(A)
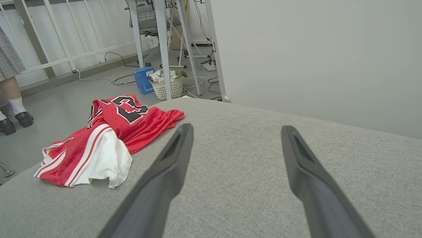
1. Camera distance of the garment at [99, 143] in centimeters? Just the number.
39.6
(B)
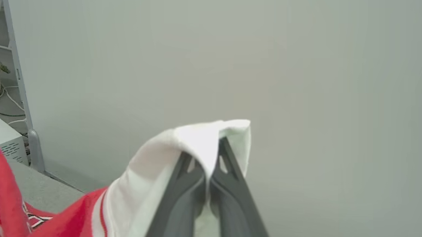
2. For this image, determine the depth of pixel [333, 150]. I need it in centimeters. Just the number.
47.9
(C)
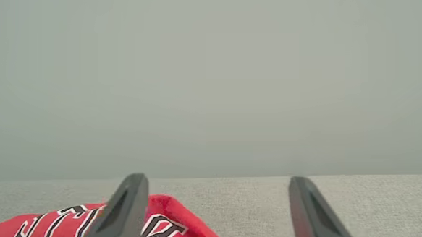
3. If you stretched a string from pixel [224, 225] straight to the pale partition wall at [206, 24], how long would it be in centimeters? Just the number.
35.0
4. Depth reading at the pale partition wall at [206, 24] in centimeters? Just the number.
59.0
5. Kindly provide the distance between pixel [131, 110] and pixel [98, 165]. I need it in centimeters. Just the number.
14.8
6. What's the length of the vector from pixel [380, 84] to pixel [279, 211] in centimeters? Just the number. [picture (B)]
32.6
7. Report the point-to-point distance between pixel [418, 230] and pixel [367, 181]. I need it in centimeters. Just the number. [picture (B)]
12.7
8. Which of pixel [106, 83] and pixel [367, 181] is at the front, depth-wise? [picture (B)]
pixel [367, 181]
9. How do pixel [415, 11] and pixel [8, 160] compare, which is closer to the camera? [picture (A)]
pixel [415, 11]
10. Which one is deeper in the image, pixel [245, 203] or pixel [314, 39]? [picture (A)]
pixel [314, 39]
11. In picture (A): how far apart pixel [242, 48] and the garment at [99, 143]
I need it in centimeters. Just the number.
52.7
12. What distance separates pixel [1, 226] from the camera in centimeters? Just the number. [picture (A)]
34.1
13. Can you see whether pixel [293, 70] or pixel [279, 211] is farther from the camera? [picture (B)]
pixel [279, 211]
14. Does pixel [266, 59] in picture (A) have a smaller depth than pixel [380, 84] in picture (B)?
No
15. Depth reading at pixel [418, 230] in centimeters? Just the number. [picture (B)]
47.8
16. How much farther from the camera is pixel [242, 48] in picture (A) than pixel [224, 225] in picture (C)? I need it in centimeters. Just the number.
37.4
